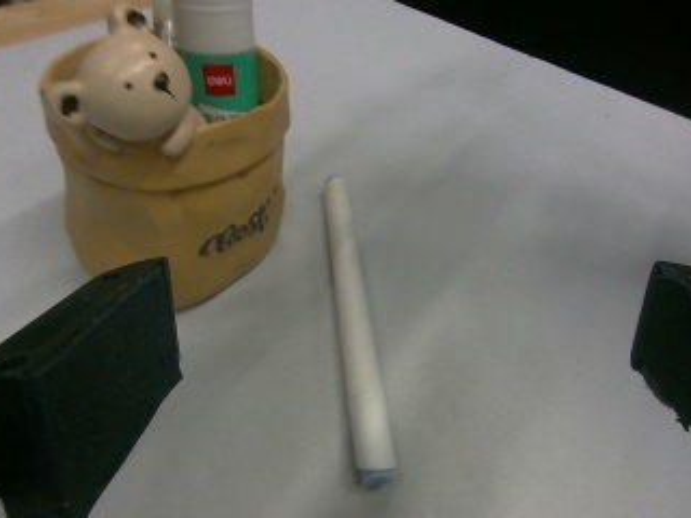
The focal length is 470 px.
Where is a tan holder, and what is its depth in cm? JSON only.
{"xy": [186, 210], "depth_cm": 14.8}
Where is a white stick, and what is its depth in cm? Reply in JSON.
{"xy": [372, 439], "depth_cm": 14.9}
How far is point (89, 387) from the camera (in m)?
0.064
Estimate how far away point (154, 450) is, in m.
0.147
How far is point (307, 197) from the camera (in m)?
0.239
